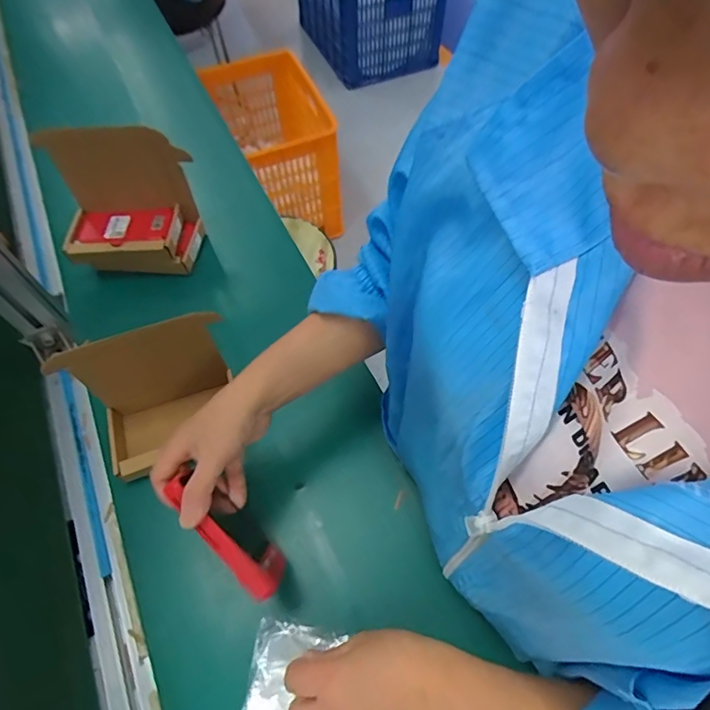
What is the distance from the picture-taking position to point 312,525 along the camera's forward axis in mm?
493

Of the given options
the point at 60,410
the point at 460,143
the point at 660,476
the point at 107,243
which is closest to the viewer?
the point at 660,476

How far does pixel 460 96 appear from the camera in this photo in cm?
22.7

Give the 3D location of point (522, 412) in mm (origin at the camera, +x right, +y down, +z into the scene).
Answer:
(68, 23, 198)

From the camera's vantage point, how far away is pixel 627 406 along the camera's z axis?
0.169 m

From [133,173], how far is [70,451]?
0.358 m

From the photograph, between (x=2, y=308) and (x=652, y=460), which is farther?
(x=2, y=308)

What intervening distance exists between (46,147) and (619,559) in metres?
0.706

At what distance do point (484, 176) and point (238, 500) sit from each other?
0.353 metres

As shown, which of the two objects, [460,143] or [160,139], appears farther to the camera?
[160,139]

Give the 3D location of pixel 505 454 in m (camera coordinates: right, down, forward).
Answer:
(0.064, 0.043, 0.208)

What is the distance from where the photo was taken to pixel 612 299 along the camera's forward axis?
0.175 m

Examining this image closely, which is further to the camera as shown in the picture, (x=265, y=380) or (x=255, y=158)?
(x=255, y=158)

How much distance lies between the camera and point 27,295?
51.7 centimetres

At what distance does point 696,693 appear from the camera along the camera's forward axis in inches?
7.00

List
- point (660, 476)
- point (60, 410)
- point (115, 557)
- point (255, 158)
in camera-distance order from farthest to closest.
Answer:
point (255, 158), point (60, 410), point (115, 557), point (660, 476)

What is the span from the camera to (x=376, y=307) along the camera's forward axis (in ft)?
1.291

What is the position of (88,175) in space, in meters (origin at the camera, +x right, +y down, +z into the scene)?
(-0.345, -0.233, 0.629)

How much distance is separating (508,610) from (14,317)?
0.553 metres

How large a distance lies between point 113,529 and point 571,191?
0.497 metres

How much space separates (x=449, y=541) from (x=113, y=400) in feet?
1.201

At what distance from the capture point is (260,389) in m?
0.394

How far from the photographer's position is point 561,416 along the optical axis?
200 mm
